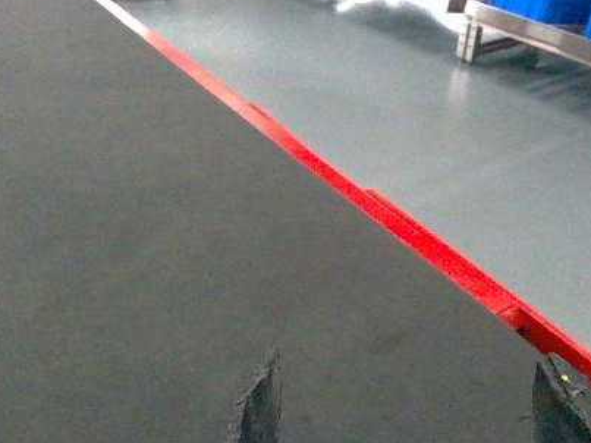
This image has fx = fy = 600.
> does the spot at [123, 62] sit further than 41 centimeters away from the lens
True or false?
True
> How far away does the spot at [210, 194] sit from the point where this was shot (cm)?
66.1 centimeters
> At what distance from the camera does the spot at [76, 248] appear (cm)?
57.9 centimeters
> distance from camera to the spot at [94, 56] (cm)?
99.7 centimeters
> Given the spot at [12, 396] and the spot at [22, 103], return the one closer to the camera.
The spot at [12, 396]
